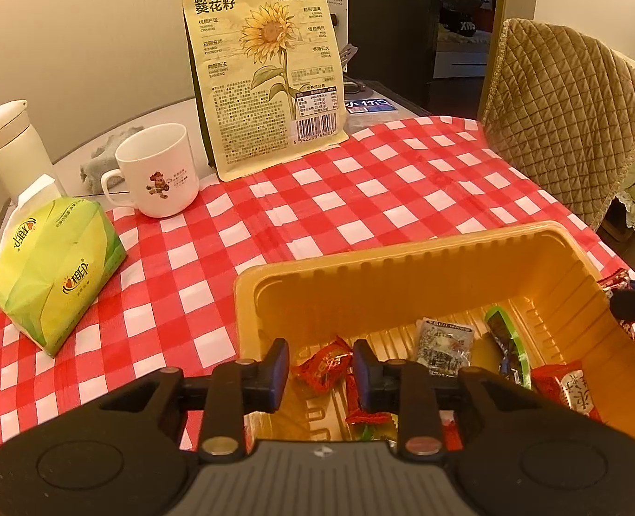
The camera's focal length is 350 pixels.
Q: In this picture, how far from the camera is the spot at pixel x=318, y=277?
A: 22.2 cm
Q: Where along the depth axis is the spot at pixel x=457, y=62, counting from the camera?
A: 281.7 cm
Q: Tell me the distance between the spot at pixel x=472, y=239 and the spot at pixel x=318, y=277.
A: 11.6 cm
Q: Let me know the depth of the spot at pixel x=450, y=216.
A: 35.1 cm
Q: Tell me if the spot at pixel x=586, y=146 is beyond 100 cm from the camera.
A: no
